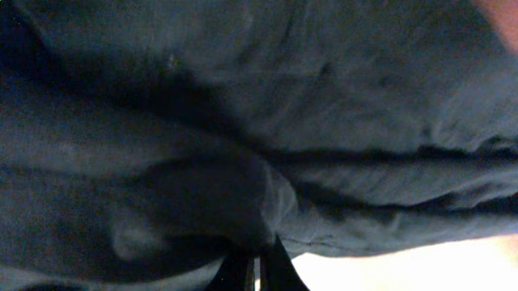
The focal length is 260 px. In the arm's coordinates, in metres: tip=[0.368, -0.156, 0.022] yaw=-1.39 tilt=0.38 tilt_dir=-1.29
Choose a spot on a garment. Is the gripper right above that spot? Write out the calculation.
Garment: at (341, 99)
Spot straight below the gripper: (230, 188)
Offset right in the image ≈ 0.055 m
Offset up in the image ≈ 0.040 m
Image right, in the arm's axes = (cos(yaw), sin(yaw)) = (cos(-1.39), sin(-1.39)) = (0.180, -0.984)
Image up, in the arm's axes = (-sin(yaw), cos(yaw)) = (0.984, 0.180)
Move = offset right · image right + offset up · image up = 0.055 · (0.180, -0.984) + 0.040 · (0.984, 0.180) = (0.049, -0.047) m
Goal = tip + move = (0.368, -0.156) + (0.049, -0.047) = (0.417, -0.203) m
Distance to move = √(0.049² + (-0.047)²) = 0.068 m
Lined up (within 0.02 m)? 0.068 ≥ 0.02, so no
